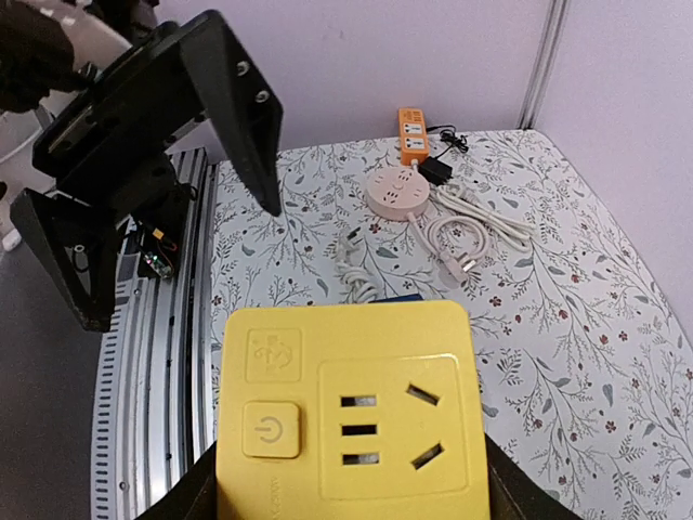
Estimate depth: the point at (354,257). In m, please.

0.522 m

Depth of the point at (76,476) minus depth of the point at (223,462)? In m, please.

0.246 m

Estimate the distance from the camera to the point at (403,314). In m, please.

0.084 m

